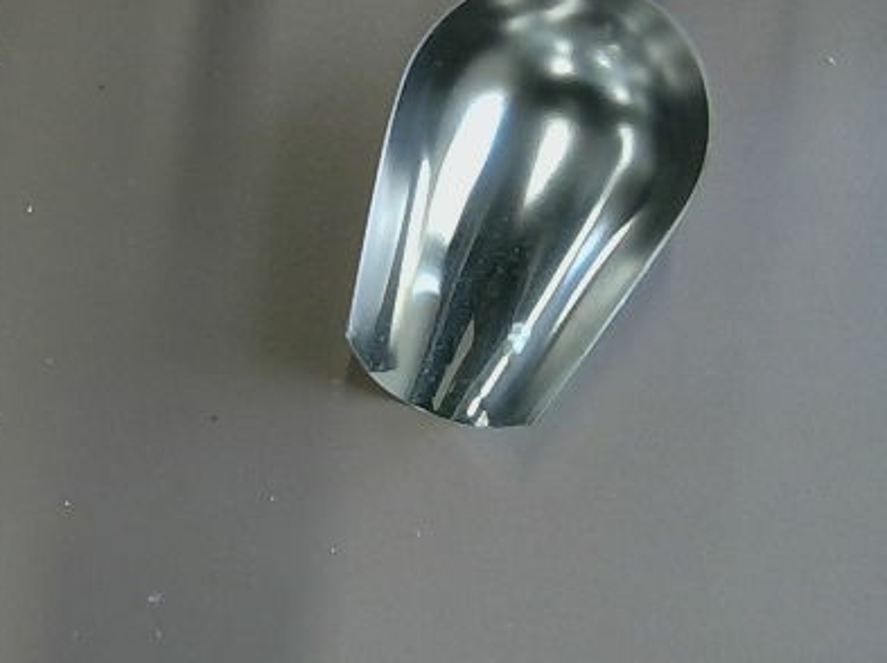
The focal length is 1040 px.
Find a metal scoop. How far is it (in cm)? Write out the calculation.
Position in the image: (545, 149)
Endpoints: (427, 36), (708, 111)
Size in pixels = sqrt((708 - 427)**2 + (111 - 36)**2) = 291 px
Real size ~ 9.3 cm
Distance = focal length * real size / size in pixels = 1040 * 9.3 / 291 = 33.2 cm
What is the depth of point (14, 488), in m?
0.357
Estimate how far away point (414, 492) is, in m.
0.355
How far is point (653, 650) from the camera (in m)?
0.348
